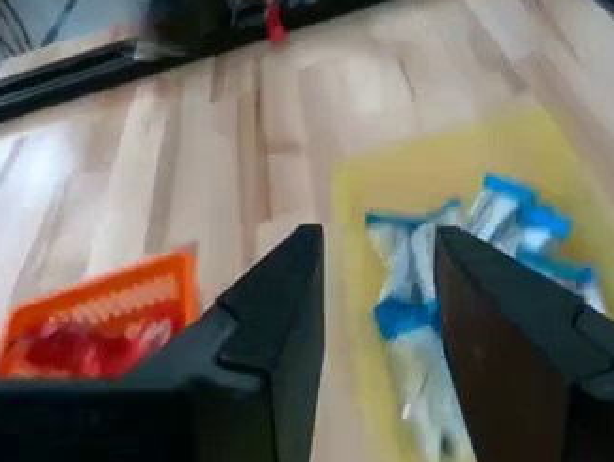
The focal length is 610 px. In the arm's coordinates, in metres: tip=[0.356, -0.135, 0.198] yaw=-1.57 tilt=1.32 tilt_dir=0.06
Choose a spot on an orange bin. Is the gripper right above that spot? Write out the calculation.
Orange bin: pixel (138, 302)
Going straight down, the gripper lands: below the picture
Gap right in the picture ≈ -0.162 m
Gap up in the picture ≈ 0.160 m
Picture right, in the arm's axes = (cos(yaw), sin(yaw)) = (cos(-1.57), sin(-1.57)) = (0.001, -1.000)
Picture up, in the arm's axes = (-sin(yaw), cos(yaw)) = (1.000, 0.001)
Move = gap right * picture right + gap up * picture up = -0.162 * (0.001, -1.000) + 0.160 * (1.000, 0.001) = (0.160, 0.162) m
Target = tip + move = (0.356, -0.135) + (0.160, 0.162) = (0.516, 0.027) m
Distance to move = sqrt(0.160^2 + 0.162^2) = 0.228 m
Lined up (within 0.02 m)? 0.228 >= 0.02, so no
